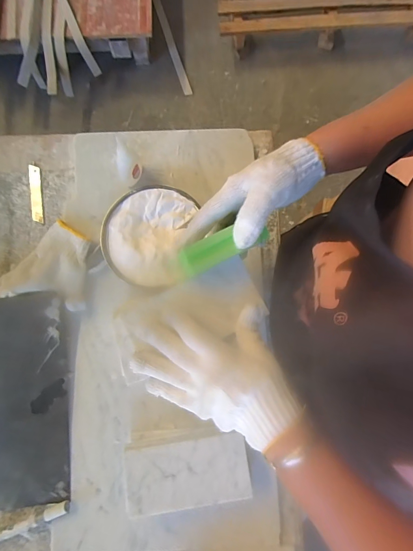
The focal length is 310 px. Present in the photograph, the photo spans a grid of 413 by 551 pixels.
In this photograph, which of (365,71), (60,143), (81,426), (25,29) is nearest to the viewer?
(81,426)

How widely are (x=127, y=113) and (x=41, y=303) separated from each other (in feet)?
4.086

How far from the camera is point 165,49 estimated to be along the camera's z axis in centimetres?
144.7

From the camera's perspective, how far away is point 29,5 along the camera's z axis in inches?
51.11

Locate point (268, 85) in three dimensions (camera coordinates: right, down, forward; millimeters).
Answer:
(282, -869, 1441)

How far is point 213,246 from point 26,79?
1482mm

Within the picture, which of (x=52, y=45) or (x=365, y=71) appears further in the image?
(x=365, y=71)

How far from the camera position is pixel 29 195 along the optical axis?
19.74 inches

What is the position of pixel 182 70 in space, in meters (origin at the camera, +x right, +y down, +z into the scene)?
(-0.112, -0.945, 1.450)

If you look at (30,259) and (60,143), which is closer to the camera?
(30,259)

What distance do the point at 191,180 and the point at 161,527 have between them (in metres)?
0.496

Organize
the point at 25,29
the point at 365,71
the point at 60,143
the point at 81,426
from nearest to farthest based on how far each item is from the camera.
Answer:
the point at 81,426, the point at 60,143, the point at 25,29, the point at 365,71

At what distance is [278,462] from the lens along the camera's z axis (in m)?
0.291

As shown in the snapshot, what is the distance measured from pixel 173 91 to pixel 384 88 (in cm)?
97.6

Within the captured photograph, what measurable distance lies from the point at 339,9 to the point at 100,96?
1.152m

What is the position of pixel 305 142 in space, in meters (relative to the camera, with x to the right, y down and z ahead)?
(0.099, -0.133, 0.315)

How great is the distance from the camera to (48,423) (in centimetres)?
42.4

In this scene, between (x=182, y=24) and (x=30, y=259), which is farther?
(x=182, y=24)

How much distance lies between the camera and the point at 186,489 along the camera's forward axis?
38.6 centimetres

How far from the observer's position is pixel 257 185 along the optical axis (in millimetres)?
318

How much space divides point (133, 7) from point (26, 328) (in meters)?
1.482

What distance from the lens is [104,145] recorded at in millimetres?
505

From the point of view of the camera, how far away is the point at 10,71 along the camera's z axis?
51.05 inches
